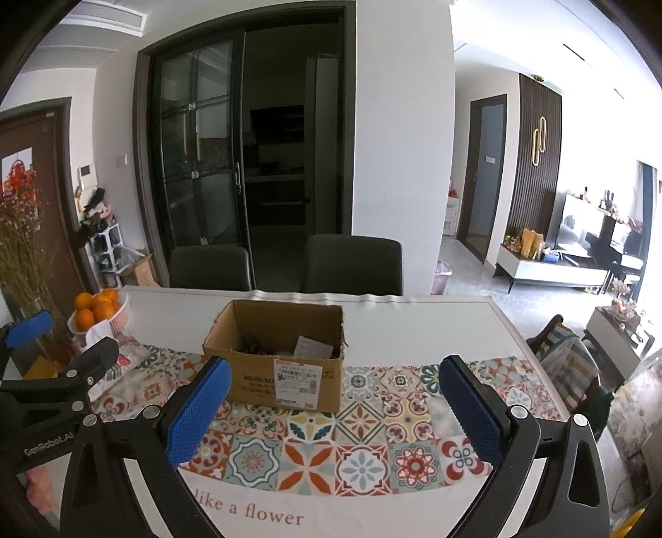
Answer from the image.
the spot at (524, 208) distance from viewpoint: 82.9in
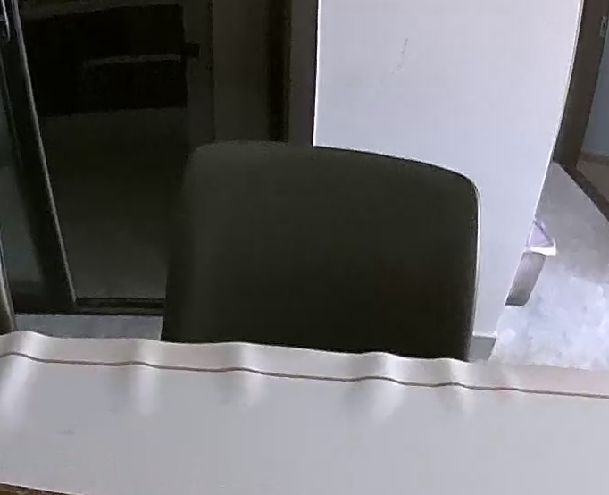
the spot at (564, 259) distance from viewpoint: 90.7in
